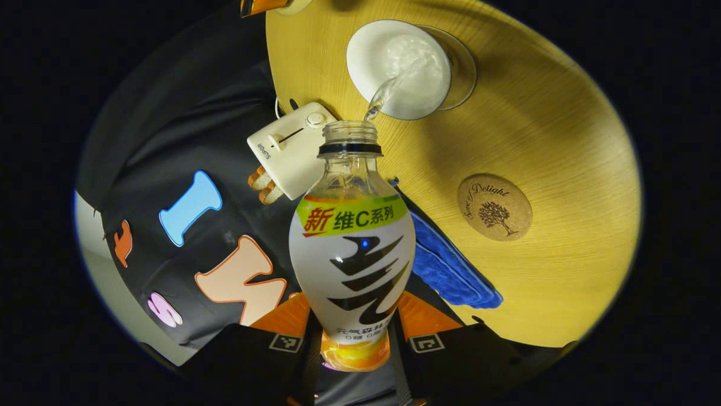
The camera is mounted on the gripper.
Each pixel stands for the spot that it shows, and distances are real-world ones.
How far would I have to move to get from the spot at (388,272) to the spot at (478,268) in a straight line? Answer: Somewhere around 36.4 cm.
What's the distance from my viewpoint to the spot at (442,168)? Answer: The spot at (442,168) sits about 25.3 cm away.
Say the depth of the spot at (388,272). Answer: It's 7.4 cm away.
How far does the camera sit from the spot at (295,152)? Answer: About 35.7 cm from the camera.
Measure how far the spot at (426,330) and the spot at (295,152) are from each other. Answer: ~37.9 cm
distance from camera to the spot at (434,174)? Answer: Roughly 27.6 cm from the viewpoint.
What's the length of the vector from the spot at (434,174) to the spot at (442,168)? Answer: That's roughly 2.5 cm.
What's the difference between how far the spot at (478,268) is and how far the spot at (426,330) is from the camera? Answer: It's 25.1 cm farther away.
